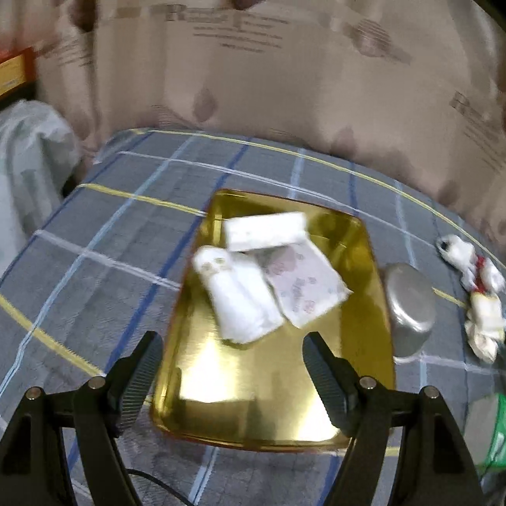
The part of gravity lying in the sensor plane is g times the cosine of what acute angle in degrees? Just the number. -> 50
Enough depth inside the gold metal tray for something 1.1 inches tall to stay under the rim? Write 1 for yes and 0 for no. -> 1
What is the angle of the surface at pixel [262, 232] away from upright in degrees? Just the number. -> 58
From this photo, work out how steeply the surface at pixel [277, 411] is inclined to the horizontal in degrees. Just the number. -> 1
